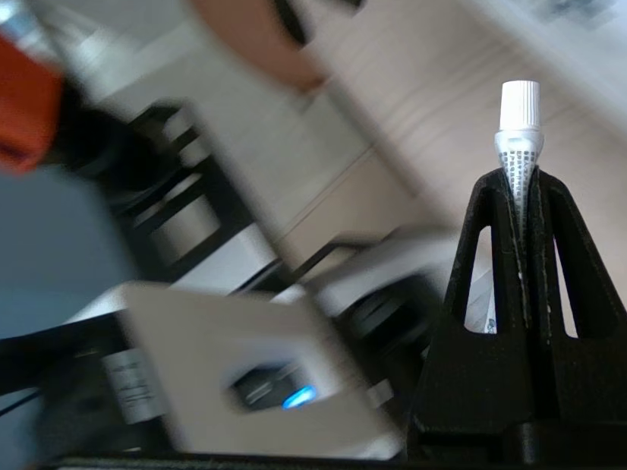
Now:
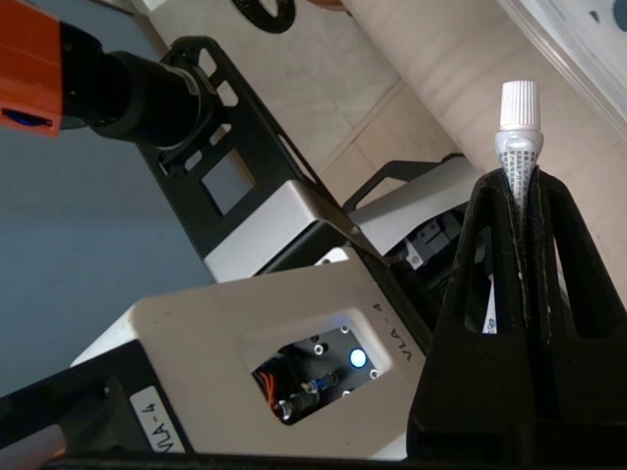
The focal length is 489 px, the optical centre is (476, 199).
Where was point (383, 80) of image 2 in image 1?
[338, 162]
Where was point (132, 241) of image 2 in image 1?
[54, 310]
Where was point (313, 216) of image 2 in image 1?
[272, 256]
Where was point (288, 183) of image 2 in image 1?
[250, 227]
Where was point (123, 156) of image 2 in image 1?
[61, 222]
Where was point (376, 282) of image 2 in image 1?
[327, 323]
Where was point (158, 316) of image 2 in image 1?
[138, 297]
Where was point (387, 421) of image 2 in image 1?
[335, 436]
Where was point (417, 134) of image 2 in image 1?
[367, 216]
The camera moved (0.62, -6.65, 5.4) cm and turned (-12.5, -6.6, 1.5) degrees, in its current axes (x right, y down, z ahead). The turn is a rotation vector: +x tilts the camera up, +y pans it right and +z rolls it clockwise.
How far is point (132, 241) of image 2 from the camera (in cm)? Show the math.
In image 1: (54, 310)
Lens distortion: too large to triangulate
Estimated depth ≈ 97.9 cm
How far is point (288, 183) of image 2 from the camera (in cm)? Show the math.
In image 1: (250, 227)
Lens distortion: small
With the camera's turn undone = (250, 227) rotated by (12.5, 6.6, -1.5) degrees = (313, 126)
Disparity in y = 126 - 183 = -57 px
Pixels from centre = 126 - 199 = -73 px
Depth = (focal length × move down - pixels from centre × move ahead) / disparity = (489 × (-6.65) - (-73) × 5.4) / (-57) = (-3251.85 - (-394.2)) / (-57) = -2857.65 / (-57) = 50.1 cm
